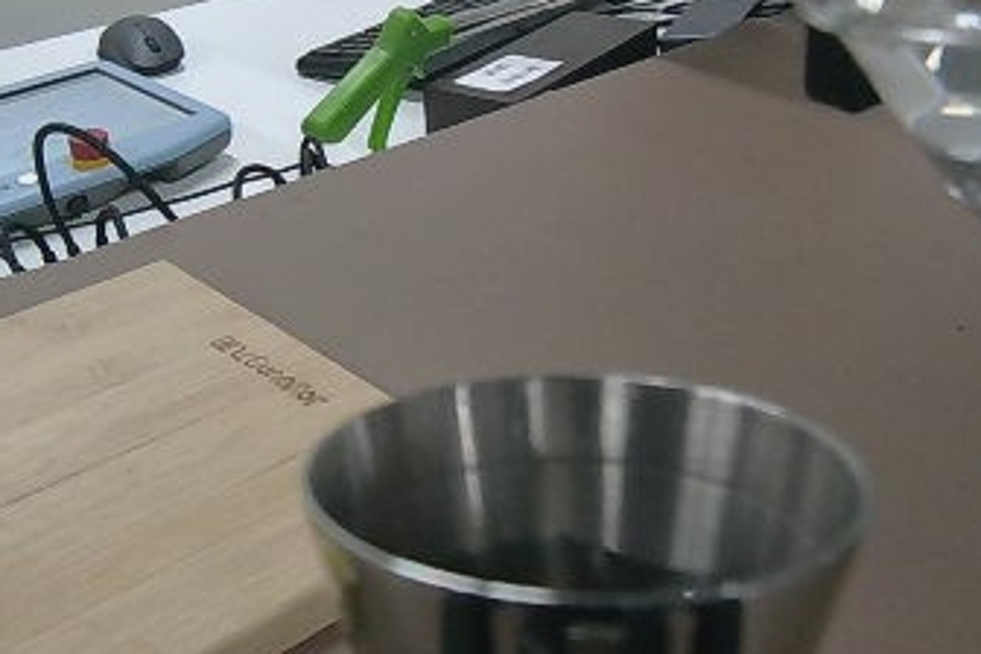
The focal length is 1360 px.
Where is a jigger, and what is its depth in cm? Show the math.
Pixel: (506, 643)
Opposite edges: (354, 648), (813, 648)
Size in pixels = 813 − 354 = 459 px
True size ≈ 4.2 cm
Depth = focal length × true size / size in pixels = 1360 × 4.2 / 459 = 12.4 cm
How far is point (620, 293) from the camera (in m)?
0.627
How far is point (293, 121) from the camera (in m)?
1.140
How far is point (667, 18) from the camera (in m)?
1.186
